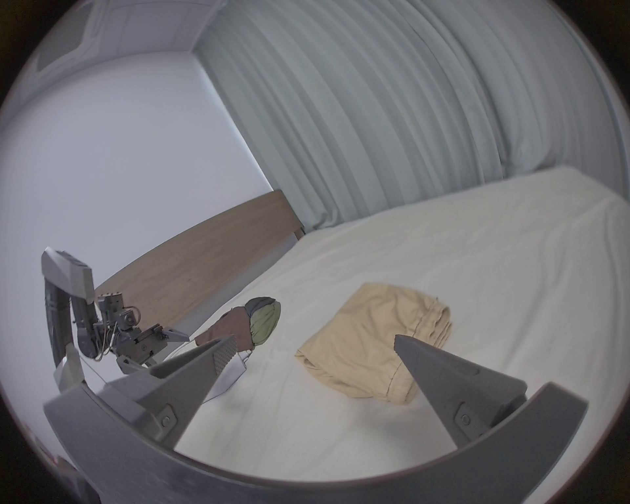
Q: What distance separates pixel (358,228) from the camera, in mm?
A: It's about 1007 mm away.
Q: What distance separates pixel (306,190) from the camera, in mm?
A: It's about 1294 mm away.
Q: What distance separates pixel (326,219) from the camera, in mm?
A: It's about 1368 mm away.
Q: What distance separates pixel (448,204) from the camera, in mm?
A: It's about 678 mm away.
Q: What distance separates pixel (400,115) from the camera, in mm?
A: It's about 709 mm away.
Q: What distance separates pixel (305,273) from the camera, in mm?
A: It's about 773 mm away.
Q: What is the distance between the camera and pixel (260,255), in mm?
A: Roughly 1182 mm.
Q: how far pixel (400,115) from pixel (306,190)
Answer in mm.
A: It comes to 829 mm.
